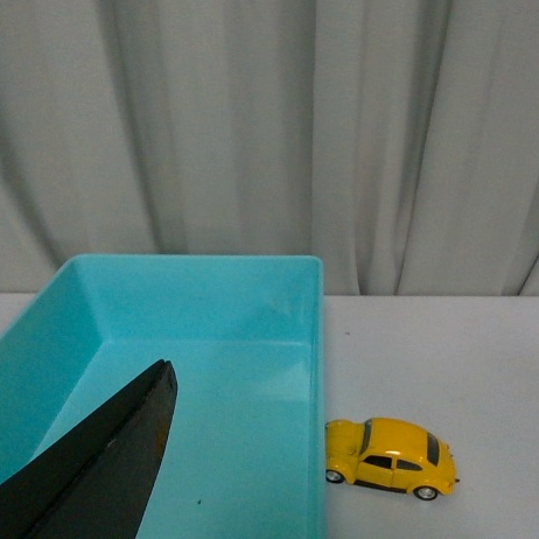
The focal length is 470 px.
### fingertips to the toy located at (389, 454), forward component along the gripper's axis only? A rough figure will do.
14 cm

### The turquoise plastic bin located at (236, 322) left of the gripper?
yes

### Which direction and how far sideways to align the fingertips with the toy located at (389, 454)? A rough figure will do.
right by 5 cm

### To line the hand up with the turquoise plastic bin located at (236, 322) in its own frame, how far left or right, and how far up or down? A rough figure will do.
left by 9 cm, then down by 22 cm

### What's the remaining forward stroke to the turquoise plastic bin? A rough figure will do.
31 cm

